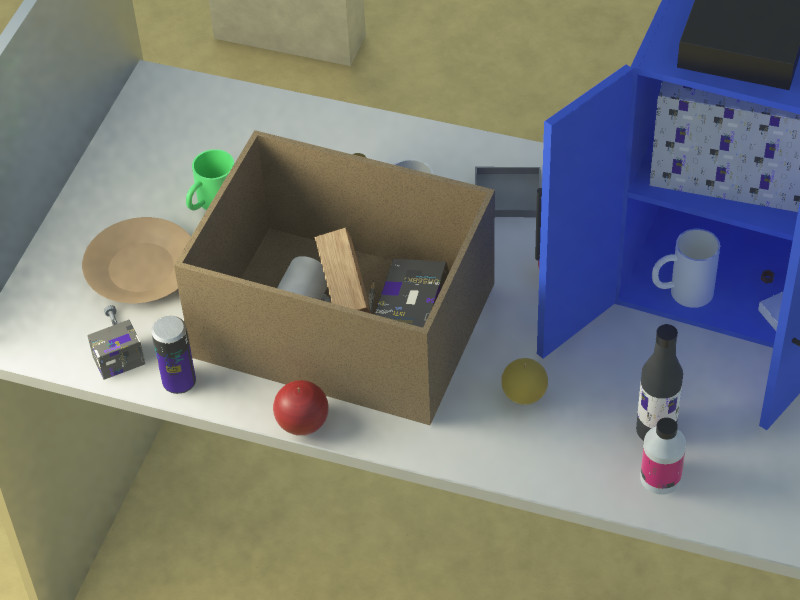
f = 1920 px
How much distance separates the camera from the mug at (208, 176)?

Estimated at 3.24 m.

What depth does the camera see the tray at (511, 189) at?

3.23 m from the camera.

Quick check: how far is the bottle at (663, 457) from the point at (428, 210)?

Around 0.55 m.

